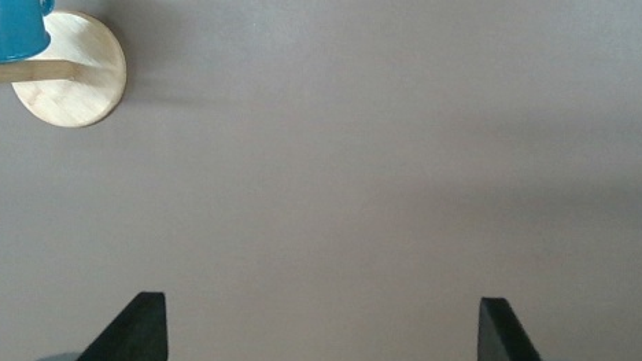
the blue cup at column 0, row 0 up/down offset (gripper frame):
Up 14.3 centimeters.
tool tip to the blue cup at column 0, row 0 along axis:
28.8 centimeters.
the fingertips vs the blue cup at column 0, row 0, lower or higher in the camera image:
Lower.
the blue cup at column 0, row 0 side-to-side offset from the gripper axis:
Left 28.7 centimeters.
